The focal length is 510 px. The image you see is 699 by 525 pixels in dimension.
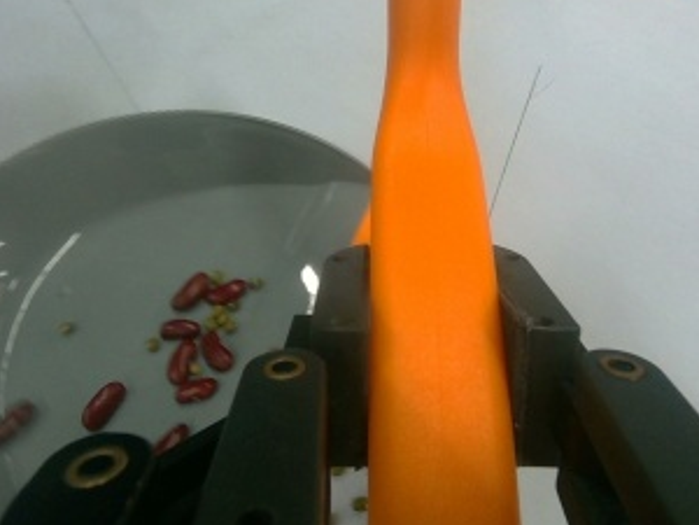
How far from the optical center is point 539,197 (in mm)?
214

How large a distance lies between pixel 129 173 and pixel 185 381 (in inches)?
4.44

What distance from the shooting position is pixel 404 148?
0.108 meters

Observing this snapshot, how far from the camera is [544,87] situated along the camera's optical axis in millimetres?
249

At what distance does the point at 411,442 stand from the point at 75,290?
0.187 metres

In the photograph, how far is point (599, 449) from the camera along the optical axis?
0.061 meters

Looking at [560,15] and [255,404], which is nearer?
[255,404]

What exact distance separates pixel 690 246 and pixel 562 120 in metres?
0.082

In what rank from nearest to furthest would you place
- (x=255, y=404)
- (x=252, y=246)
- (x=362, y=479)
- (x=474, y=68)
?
(x=255, y=404), (x=362, y=479), (x=252, y=246), (x=474, y=68)

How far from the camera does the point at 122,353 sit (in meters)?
0.197

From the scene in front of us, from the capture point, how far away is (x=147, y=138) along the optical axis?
0.239m

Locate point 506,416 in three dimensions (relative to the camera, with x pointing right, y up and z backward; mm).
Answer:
(24, -24, -77)

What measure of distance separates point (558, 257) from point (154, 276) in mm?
165

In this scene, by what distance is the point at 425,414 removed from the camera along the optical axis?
7.6 cm

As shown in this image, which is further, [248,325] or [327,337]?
[248,325]

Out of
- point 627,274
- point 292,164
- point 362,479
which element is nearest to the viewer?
point 362,479

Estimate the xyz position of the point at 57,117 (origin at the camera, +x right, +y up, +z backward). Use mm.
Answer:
(-155, 77, -275)

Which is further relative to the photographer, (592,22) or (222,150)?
(592,22)

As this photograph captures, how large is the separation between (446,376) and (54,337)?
0.596 ft

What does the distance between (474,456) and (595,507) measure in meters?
0.017

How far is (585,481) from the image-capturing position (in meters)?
0.068

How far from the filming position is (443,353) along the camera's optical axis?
0.081 metres

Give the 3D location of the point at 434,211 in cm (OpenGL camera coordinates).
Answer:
(1.6, 1.0, -9.5)
